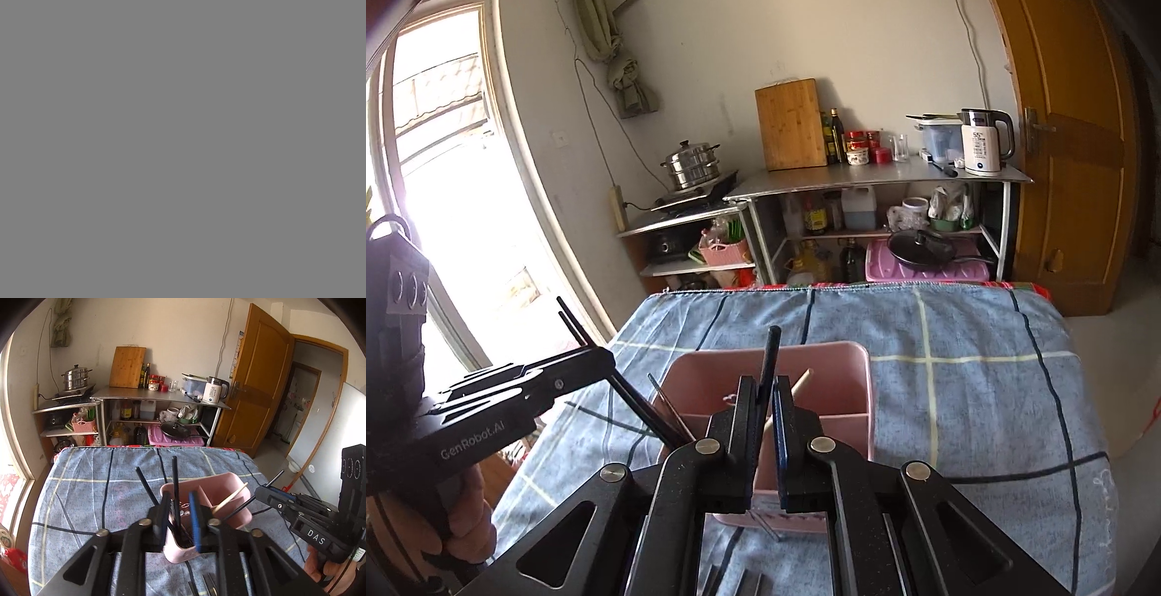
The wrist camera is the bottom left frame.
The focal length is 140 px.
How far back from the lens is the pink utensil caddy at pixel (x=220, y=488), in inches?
10.2in

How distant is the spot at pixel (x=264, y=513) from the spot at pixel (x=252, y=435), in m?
1.512m

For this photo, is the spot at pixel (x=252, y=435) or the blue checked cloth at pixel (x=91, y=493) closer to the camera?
the blue checked cloth at pixel (x=91, y=493)

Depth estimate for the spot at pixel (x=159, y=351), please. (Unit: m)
1.098m

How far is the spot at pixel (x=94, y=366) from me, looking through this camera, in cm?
99.9cm

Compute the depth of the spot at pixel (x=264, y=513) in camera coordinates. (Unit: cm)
34.8cm

